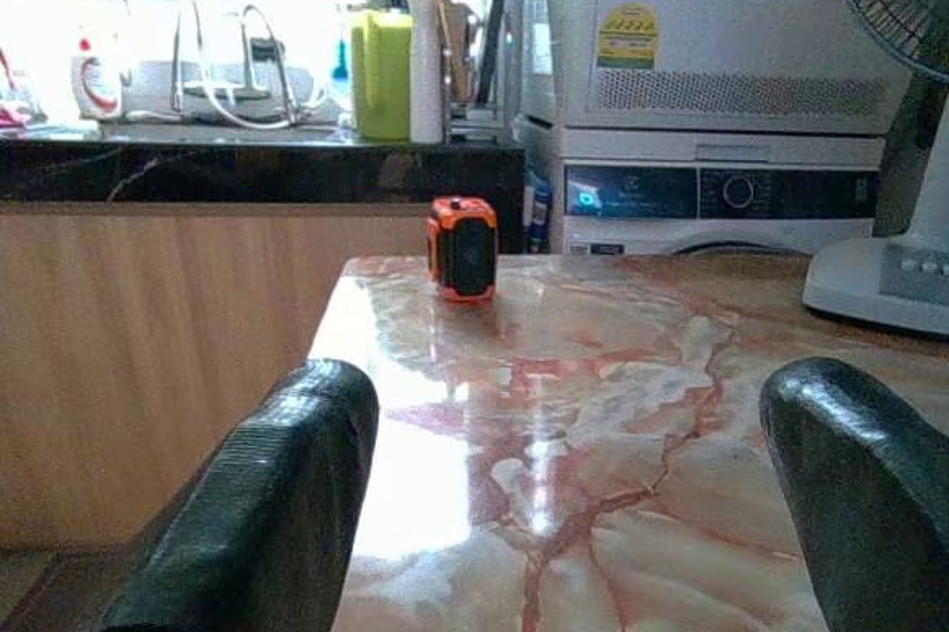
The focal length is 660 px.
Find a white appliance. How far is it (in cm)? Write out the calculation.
Location: (688, 100)
Edge pixels: (520, 115), (894, 115)
Size in pixels = 894 - 520 = 374 px
Real size ≈ 57.1 cm
Depth = focal length * real size / size in pixels = 660 * 57.1 / 374 = 100.8 cm
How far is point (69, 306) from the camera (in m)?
1.05
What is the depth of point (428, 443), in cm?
40.6
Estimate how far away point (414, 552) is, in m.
0.32
